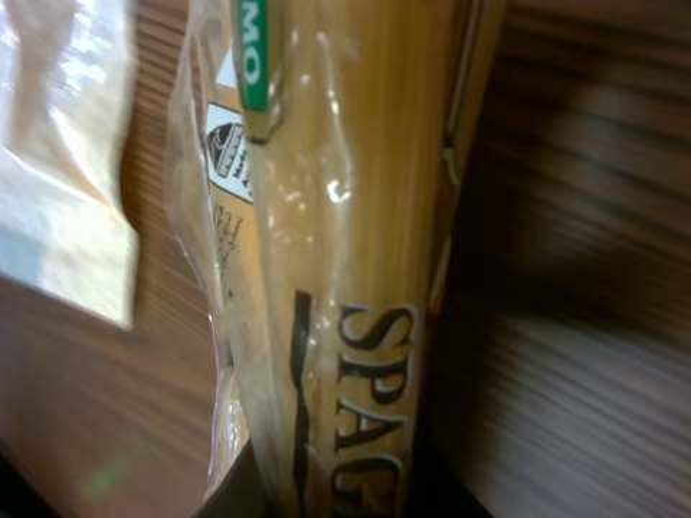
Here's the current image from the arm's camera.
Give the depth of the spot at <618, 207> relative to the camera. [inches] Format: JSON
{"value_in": 3.6}

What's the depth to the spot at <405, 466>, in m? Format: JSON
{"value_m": 0.062}

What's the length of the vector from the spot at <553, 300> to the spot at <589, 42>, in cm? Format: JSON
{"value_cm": 5.3}

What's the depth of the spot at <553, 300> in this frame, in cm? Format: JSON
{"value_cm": 10.4}

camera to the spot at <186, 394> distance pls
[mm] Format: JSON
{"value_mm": 191}

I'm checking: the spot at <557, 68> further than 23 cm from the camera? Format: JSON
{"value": false}

